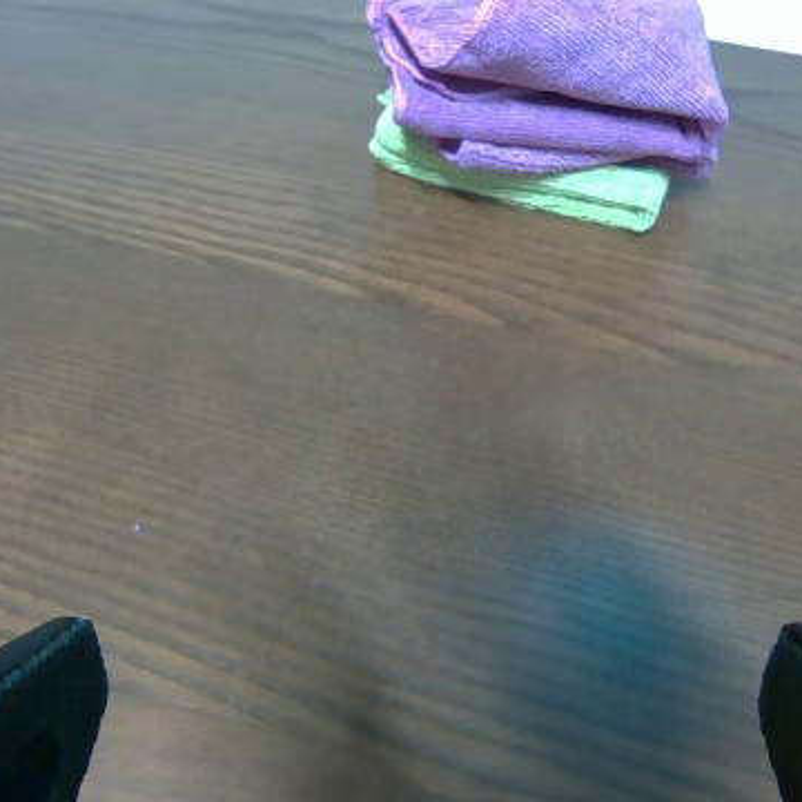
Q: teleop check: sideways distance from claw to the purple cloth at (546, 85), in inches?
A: right 2.0
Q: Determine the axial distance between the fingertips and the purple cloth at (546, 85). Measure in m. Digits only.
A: 0.264
